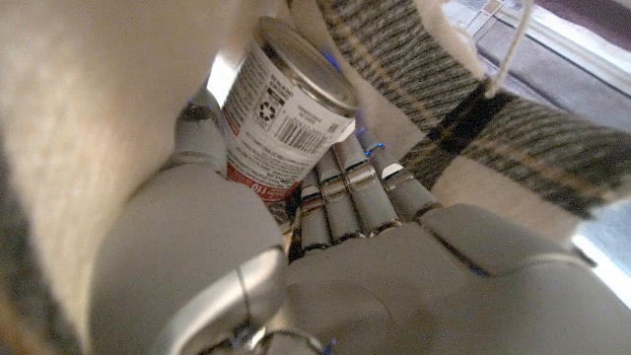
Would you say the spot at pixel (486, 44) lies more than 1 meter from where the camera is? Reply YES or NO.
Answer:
NO
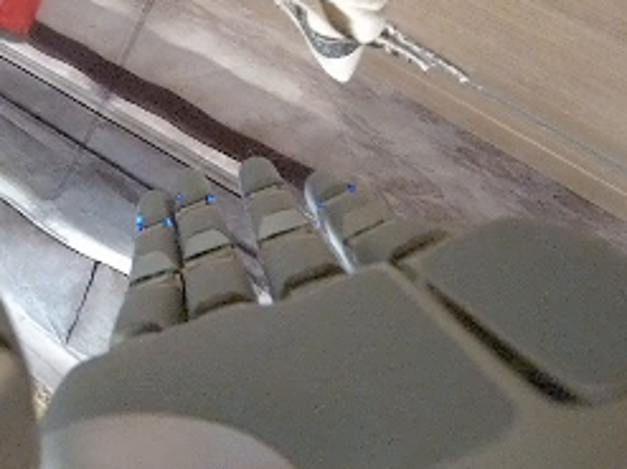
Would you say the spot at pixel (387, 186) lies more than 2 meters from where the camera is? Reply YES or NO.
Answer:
NO
